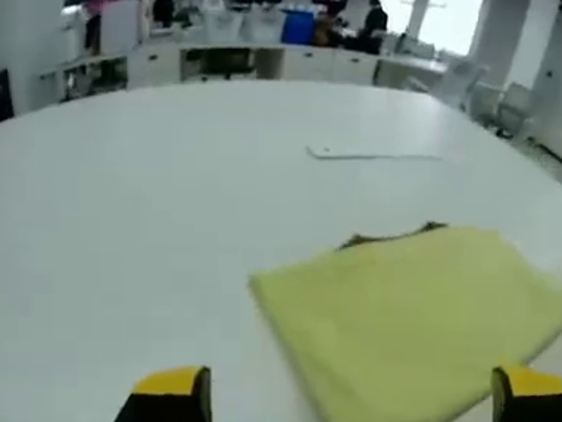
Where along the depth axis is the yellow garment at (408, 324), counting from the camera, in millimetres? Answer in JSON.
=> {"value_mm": 265}
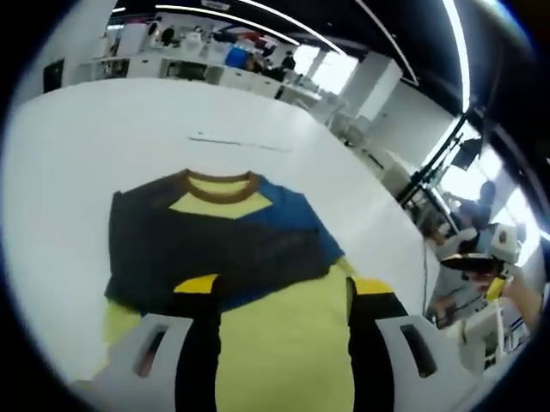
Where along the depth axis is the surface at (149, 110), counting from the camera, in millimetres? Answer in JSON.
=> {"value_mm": 362}
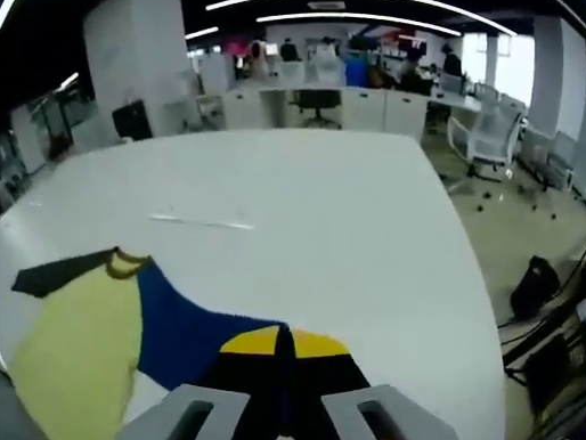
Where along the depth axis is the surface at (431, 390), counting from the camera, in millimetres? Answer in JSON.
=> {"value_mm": 214}
